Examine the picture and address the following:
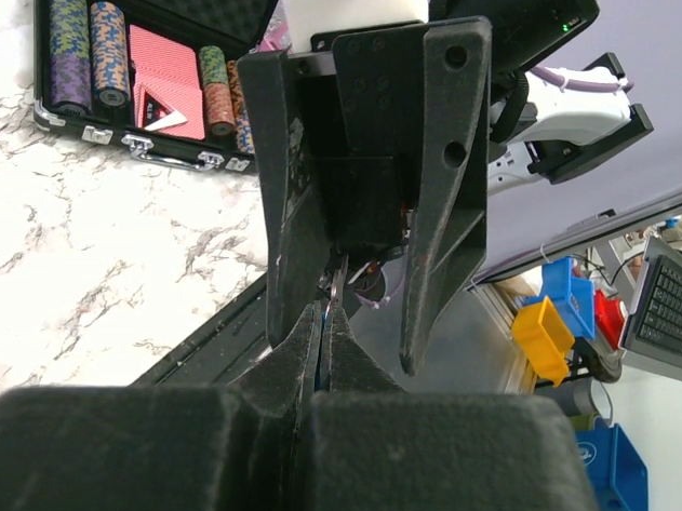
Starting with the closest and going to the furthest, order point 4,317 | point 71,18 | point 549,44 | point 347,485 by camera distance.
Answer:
point 347,485, point 549,44, point 4,317, point 71,18

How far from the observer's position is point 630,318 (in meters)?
0.60

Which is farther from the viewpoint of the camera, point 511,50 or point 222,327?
point 222,327

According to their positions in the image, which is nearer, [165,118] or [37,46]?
[37,46]

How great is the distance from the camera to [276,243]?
0.574 feet

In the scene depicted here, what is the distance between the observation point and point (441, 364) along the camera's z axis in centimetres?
80.2

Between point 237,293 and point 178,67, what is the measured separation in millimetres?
337

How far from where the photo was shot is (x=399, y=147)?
18.5 centimetres

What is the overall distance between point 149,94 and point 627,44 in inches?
27.52

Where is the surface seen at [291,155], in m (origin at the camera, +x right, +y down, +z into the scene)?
(-0.021, -0.042, 0.178)

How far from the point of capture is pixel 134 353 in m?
0.46

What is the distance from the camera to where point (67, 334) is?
429 mm

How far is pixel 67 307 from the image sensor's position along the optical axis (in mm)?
437

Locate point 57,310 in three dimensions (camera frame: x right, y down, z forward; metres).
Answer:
(-0.290, 0.056, 0.431)

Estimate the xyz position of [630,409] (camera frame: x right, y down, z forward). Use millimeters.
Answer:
(1754, 936, 2506)

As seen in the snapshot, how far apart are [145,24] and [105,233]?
1.055ft

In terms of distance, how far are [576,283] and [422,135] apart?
3.988ft

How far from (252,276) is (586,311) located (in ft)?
3.18

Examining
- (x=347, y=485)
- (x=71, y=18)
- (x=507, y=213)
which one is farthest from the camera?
(x=507, y=213)

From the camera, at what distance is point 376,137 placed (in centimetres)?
18.6

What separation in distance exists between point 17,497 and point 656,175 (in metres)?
0.89

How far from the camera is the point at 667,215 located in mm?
703
